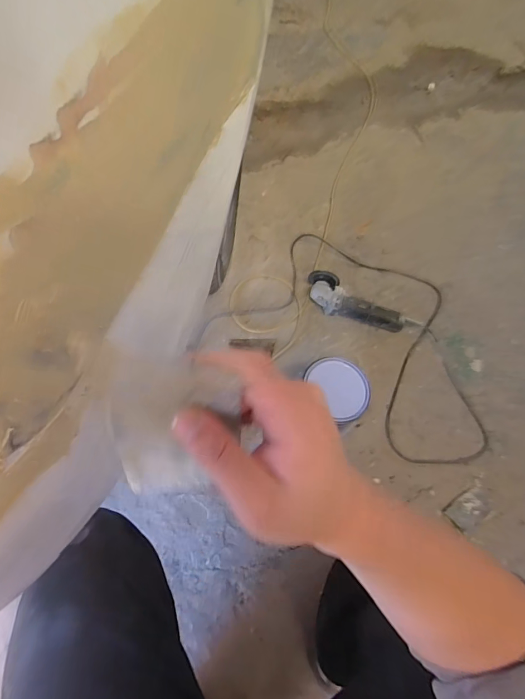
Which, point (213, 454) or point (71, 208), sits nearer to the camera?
point (213, 454)

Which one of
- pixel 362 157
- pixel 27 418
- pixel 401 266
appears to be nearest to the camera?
pixel 27 418

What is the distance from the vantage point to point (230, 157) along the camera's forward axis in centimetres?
53.8

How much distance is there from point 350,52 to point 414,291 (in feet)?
4.193

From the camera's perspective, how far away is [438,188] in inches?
58.44

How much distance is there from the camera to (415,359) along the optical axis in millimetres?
1134

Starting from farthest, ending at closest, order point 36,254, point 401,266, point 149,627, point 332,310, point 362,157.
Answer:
point 362,157 > point 401,266 > point 332,310 > point 149,627 > point 36,254

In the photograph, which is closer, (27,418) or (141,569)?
(27,418)

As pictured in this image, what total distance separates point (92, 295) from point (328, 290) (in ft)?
2.947

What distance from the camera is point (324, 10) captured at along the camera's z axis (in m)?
1.910

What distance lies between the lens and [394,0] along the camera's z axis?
205.5cm

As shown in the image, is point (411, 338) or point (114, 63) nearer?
point (114, 63)

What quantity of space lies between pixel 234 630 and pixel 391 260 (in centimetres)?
114.3

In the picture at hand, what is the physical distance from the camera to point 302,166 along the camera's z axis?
4.728ft

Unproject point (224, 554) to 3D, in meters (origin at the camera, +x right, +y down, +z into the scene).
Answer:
(-0.083, 0.447, 0.860)

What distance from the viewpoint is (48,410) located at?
28.7cm

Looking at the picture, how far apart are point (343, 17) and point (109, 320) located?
2.294m

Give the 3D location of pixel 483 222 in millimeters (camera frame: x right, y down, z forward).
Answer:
(768, -445, 1377)

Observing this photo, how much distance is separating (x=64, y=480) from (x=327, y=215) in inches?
48.11

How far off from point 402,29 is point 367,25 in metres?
0.188

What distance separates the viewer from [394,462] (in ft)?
3.174

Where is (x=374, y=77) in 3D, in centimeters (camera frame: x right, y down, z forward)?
(50.1, -122.0, 173.5)

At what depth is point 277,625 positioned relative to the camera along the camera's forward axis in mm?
812
